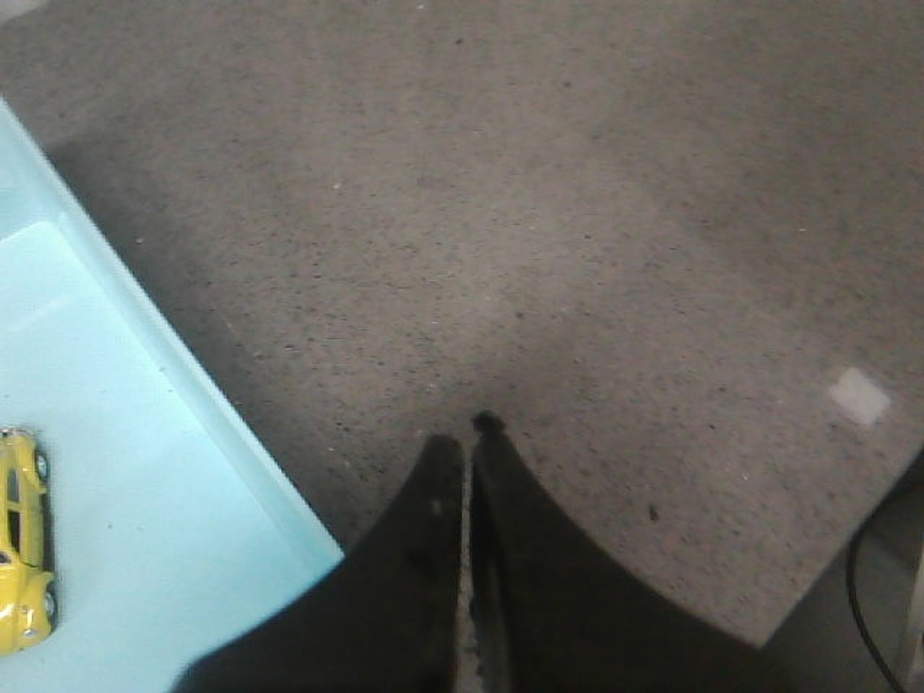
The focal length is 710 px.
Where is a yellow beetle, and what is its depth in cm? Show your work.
Pixel: (22, 542)
Endpoints: (27, 430), (27, 647)
Apparent span = 647 - 430 = 217 px
Actual span ≈ 10.0 cm
Depth = focal length · actual span / apparent span = 710 · 10.0 / 217 = 32.7 cm
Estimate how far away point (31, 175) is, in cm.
36.5
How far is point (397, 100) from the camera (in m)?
0.515
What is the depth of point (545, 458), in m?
0.402
